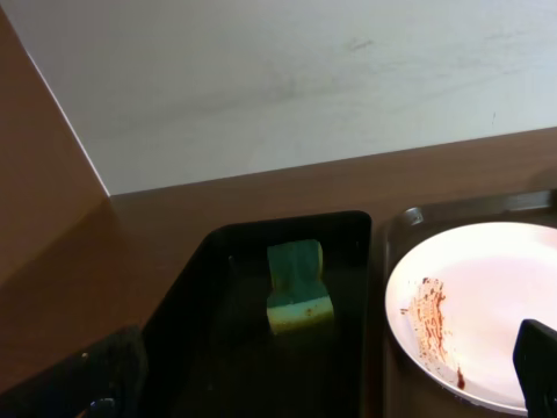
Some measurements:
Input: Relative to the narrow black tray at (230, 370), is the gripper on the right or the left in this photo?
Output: right
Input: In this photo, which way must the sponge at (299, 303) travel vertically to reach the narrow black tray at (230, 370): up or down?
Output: down
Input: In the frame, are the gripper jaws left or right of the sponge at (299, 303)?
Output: right
